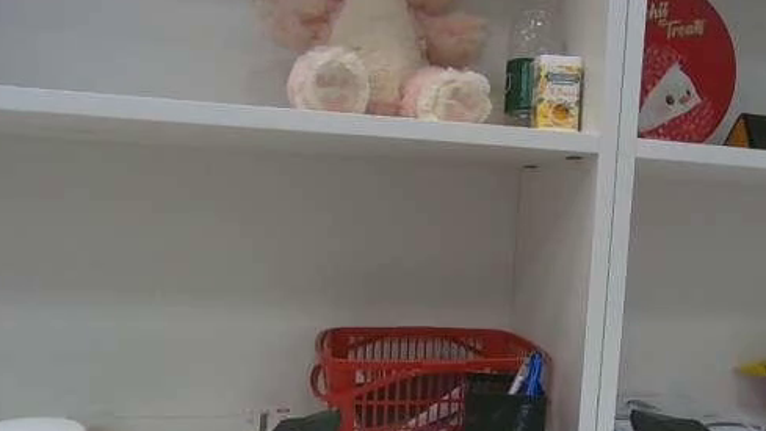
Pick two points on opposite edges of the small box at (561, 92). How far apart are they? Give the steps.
Real size: about 4.6 cm
Edges: (535, 91), (582, 93)
Apparent size = sqrt((582 - 535)^2 + (93 - 91)^2) = 47 px
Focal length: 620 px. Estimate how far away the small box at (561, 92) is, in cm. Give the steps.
Depth = focal length * real size / apparent size = 620 * 4.6 / 47 = 60.7 cm
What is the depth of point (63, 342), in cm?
70.9
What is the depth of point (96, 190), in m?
0.698
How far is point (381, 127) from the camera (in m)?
0.525
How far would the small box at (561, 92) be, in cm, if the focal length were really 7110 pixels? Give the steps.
Depth = focal length * real size / apparent size = 7110 * 4.6 / 47 = 695.9 cm
